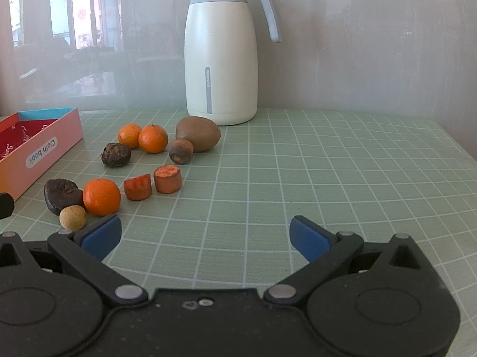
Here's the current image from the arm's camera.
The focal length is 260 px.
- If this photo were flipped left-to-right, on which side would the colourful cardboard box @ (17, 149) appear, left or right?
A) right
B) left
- A
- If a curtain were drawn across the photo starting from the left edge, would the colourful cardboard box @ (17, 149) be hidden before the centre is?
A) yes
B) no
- A
